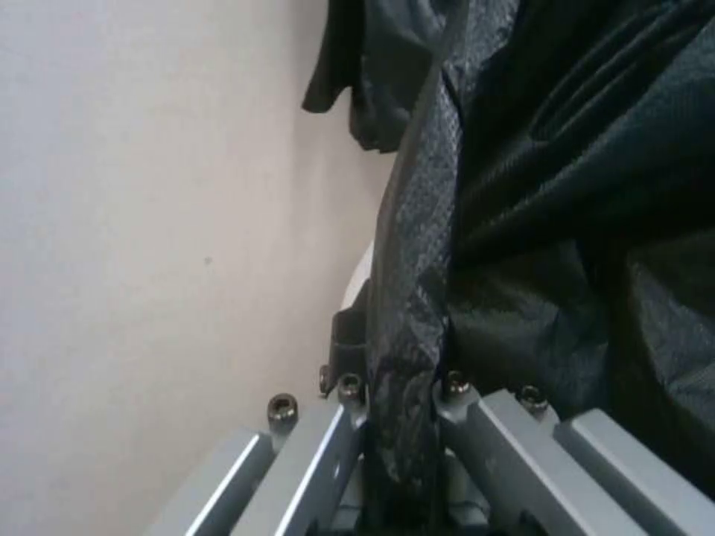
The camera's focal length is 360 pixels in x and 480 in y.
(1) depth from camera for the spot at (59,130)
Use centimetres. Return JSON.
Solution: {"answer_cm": 27.0}
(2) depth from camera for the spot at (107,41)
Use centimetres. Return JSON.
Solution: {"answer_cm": 26.0}
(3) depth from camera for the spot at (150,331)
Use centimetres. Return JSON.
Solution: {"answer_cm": 35.0}
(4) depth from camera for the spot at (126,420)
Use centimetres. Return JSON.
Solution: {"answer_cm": 37.8}
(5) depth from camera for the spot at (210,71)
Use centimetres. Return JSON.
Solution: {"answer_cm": 28.9}
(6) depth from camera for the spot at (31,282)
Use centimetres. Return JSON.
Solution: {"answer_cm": 30.0}
